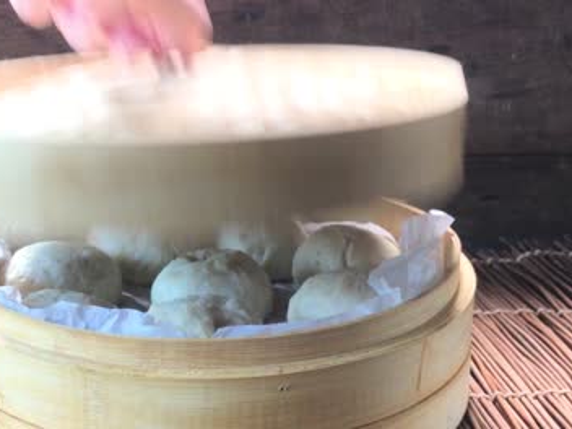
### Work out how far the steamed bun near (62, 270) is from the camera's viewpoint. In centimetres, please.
69.6 centimetres

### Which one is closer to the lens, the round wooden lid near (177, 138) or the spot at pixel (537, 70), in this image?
The round wooden lid near (177, 138)

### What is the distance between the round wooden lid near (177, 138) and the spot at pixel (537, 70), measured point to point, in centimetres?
46.9 centimetres

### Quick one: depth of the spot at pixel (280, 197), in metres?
0.482 metres

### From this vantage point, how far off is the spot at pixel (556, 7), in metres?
0.875 metres

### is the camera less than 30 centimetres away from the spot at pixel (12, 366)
Nope

